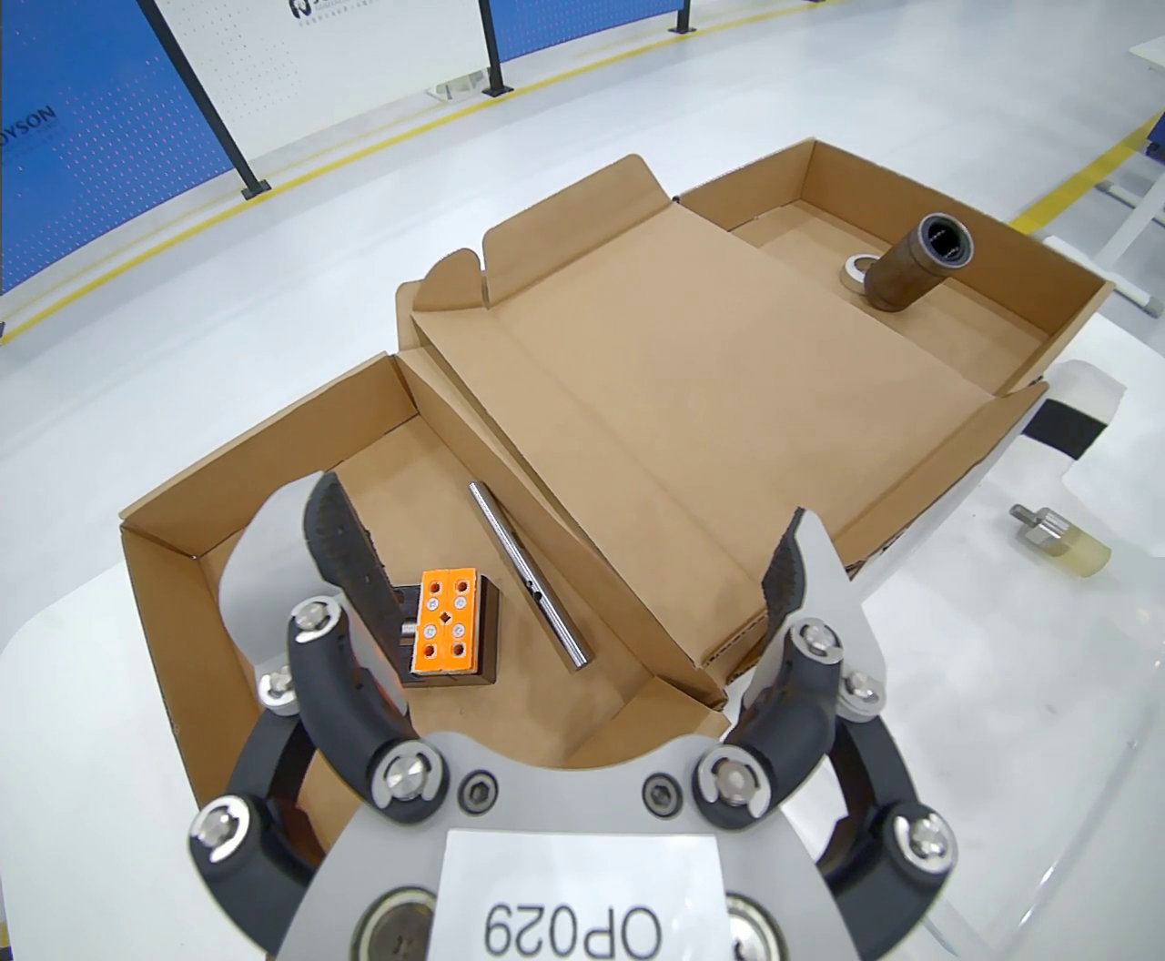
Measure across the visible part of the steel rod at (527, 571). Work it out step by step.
Real size ≈ 15.2 cm
Edge pixels: (472, 481), (586, 666)
Apparent size = √((586 - 472)² + (666 - 481)²) = 217 px
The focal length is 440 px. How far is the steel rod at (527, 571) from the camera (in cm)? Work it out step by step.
Distance from the camera = focal length × real size / apparent size = 440 × 15.2 / 217 = 30.8 cm
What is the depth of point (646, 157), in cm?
199.1
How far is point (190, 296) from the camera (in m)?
1.723
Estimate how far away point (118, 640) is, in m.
0.301
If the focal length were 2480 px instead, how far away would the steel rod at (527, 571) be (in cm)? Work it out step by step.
Distance from the camera = focal length × real size / apparent size = 2480 × 15.2 / 217 = 173.7 cm
